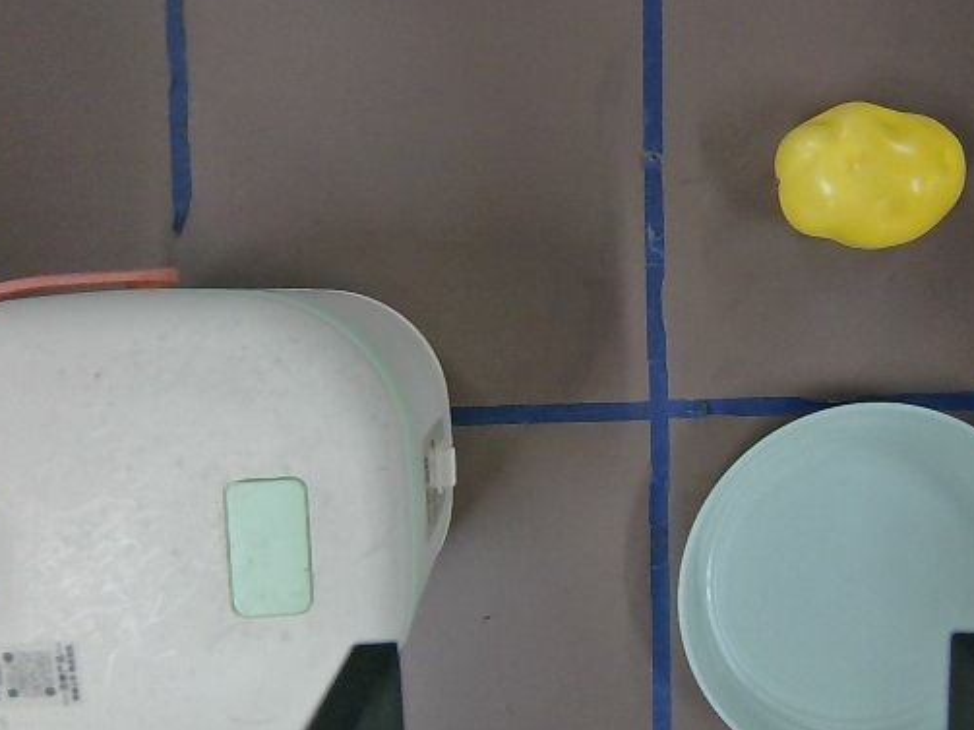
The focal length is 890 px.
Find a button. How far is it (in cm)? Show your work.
Position in the image: (270, 548)
Endpoints: (265, 480), (272, 617)
Apparent size = √((272 − 265)² + (617 − 480)²) = 137 px
Real size ≈ 4.5 cm
Distance from the camera = focal length × real size / apparent size = 890 × 4.5 / 137 = 29.2 cm
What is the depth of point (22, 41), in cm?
45.8
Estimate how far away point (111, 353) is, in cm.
28.8
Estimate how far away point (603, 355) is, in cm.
47.5
